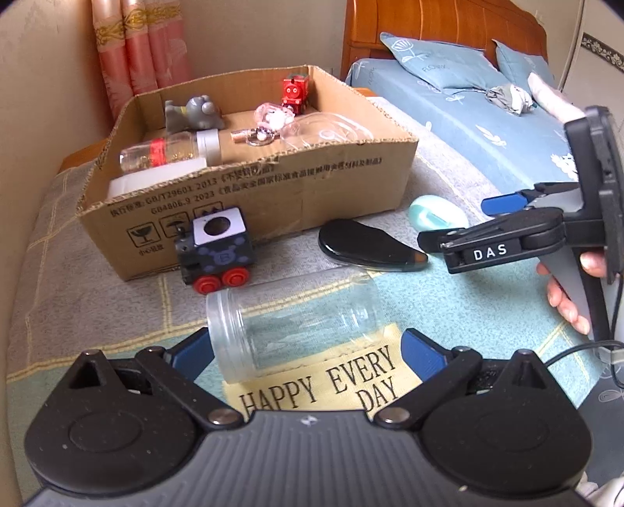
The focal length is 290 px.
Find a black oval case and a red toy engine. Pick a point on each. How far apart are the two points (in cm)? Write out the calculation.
Black oval case: at (366, 248), depth ≈ 21.9 cm
Red toy engine: at (294, 89), depth ≈ 32.1 cm
Gap in the image plane ≈ 21.6 cm
Depth gap = 32.1 − 21.9 = 10.2 cm
Total distance = √(gap in the image plane² + depth gap²) = √(21.6² + 10.2²) = 23.9 cm
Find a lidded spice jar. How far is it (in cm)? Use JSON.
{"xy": [172, 151], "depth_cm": 21.5}
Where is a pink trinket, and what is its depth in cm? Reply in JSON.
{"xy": [271, 115], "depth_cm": 29.9}
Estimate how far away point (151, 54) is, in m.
0.45
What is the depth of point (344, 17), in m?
1.02
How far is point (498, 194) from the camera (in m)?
0.30
